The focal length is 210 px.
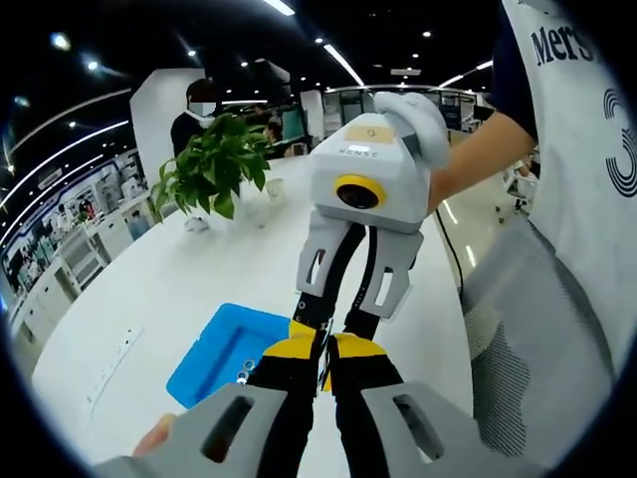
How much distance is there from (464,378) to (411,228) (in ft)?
0.73

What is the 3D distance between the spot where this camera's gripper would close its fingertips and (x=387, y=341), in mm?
183

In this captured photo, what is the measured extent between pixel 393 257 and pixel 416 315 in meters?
0.20

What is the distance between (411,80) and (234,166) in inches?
252.55

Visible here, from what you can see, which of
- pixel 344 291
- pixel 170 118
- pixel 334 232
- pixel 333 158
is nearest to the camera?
pixel 333 158

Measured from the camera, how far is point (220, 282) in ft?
1.35

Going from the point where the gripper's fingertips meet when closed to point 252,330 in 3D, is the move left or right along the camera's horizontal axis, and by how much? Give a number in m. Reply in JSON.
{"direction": "left", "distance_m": 0.113}

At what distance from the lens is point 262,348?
10.48 inches

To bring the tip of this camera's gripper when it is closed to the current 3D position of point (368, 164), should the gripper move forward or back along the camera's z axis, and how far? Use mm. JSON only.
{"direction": "back", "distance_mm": 20}

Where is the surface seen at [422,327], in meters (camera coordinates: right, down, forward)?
(0.146, 0.127, 0.262)

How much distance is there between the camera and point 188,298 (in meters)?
0.37

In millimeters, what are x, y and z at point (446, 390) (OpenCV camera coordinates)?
(150, 183, 171)

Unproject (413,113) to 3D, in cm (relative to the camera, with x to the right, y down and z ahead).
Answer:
(5.3, -7.3, 9.7)

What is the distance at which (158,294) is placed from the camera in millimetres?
385

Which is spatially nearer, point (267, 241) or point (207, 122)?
point (267, 241)

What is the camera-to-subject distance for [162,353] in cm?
24.9

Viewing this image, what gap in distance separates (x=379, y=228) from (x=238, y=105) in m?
5.83

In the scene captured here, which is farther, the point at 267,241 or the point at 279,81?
the point at 279,81

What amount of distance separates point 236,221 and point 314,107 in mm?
6320

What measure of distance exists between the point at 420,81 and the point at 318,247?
6.70m

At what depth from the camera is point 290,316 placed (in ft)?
1.04

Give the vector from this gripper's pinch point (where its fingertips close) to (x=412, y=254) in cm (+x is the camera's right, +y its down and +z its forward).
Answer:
(5.8, -4.8, 2.0)

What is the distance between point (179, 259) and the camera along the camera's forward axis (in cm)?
51.3

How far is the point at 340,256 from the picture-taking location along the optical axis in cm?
15.6

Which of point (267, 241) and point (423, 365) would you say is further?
point (267, 241)

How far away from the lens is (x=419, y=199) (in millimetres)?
106

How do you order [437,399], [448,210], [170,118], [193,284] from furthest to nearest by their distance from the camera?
1. [170,118]
2. [448,210]
3. [193,284]
4. [437,399]
